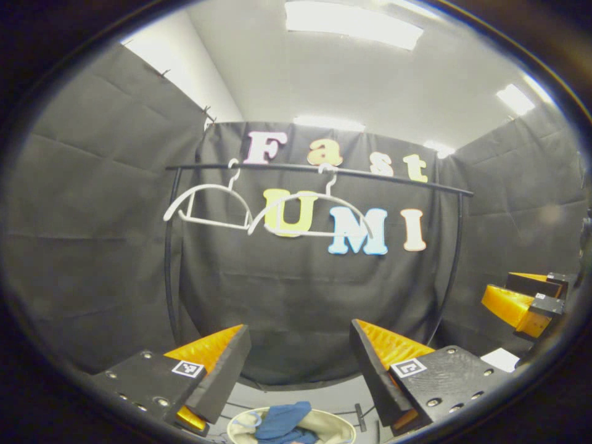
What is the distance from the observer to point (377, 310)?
941 millimetres

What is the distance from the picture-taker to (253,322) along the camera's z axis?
980 millimetres

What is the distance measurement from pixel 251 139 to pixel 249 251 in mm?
847

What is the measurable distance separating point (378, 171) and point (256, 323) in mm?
1279

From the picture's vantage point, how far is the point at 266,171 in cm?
119.1

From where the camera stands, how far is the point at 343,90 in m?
1.967

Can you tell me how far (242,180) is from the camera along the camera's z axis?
117.9cm

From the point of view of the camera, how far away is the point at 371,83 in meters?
1.689

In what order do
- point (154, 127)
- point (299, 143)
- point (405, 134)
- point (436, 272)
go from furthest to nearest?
point (405, 134) > point (299, 143) > point (436, 272) > point (154, 127)

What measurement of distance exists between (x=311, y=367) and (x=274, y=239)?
94.8 cm

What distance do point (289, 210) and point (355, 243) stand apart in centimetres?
43.7

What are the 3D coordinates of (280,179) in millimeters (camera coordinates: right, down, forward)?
(-97, -294, 1181)

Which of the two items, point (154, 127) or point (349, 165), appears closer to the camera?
point (154, 127)

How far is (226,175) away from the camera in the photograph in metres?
1.158

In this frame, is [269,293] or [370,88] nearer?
[269,293]

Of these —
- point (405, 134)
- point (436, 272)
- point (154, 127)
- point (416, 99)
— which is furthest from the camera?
point (405, 134)

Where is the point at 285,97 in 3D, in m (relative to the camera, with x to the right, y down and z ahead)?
(-0.160, -1.989, 2.268)

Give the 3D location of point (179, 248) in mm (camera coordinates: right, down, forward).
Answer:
(-689, 177, 1009)

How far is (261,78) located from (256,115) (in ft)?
3.100

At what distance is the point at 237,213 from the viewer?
112.3 cm

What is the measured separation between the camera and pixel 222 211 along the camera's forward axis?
1118 mm

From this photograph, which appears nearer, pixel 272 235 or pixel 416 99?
pixel 272 235

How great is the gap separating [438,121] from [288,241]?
2.712 meters
